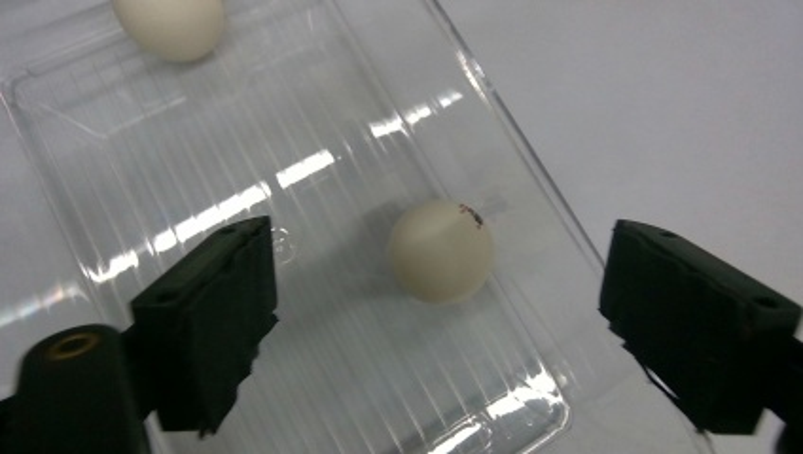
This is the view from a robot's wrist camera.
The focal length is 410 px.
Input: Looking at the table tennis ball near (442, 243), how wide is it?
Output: I'd put it at 4.0 cm.
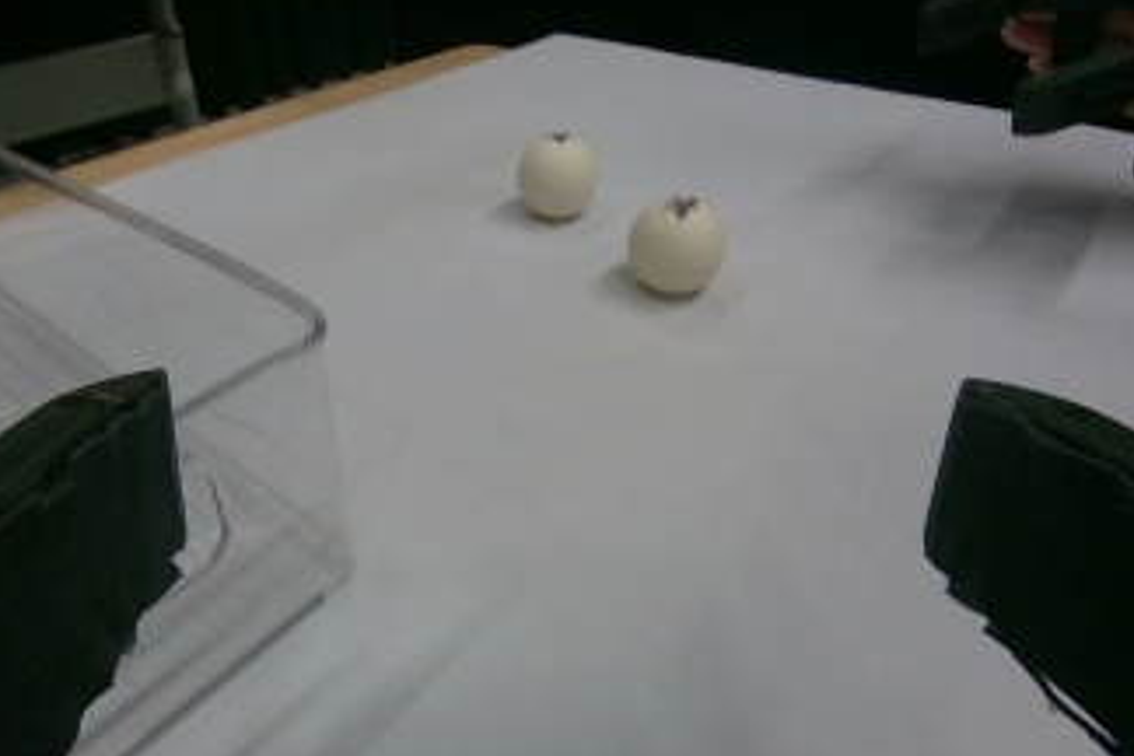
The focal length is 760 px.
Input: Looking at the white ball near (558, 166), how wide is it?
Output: I'd put it at 3.7 cm.
